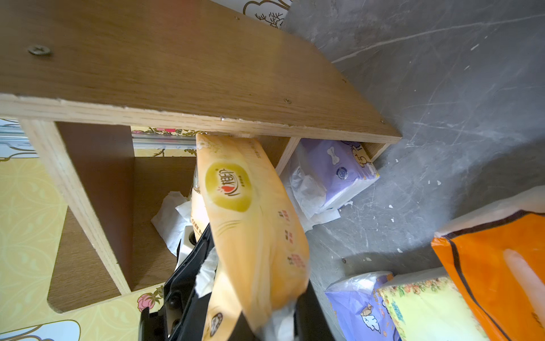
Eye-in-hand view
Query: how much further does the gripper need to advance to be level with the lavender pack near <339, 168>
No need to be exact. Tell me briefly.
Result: Still 16cm.
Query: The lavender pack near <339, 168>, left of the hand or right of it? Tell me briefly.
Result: Right, I think.
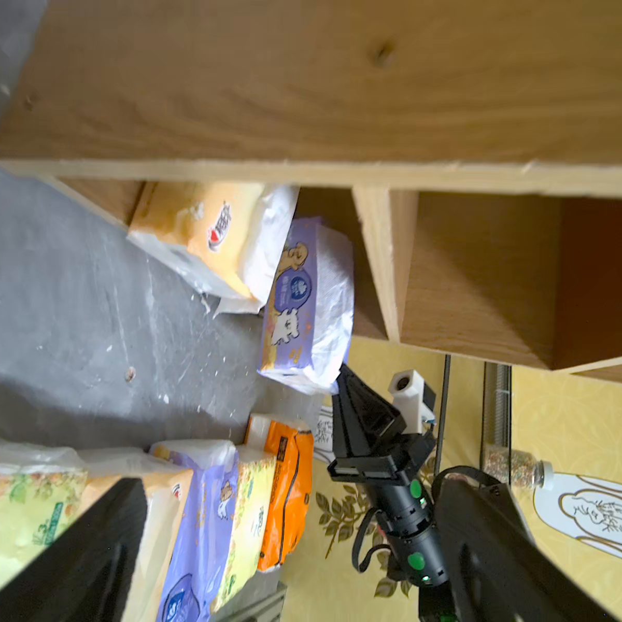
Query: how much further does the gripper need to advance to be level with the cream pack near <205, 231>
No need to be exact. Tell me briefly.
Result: Still 13cm.
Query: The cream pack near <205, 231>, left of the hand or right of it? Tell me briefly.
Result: Left, I think.
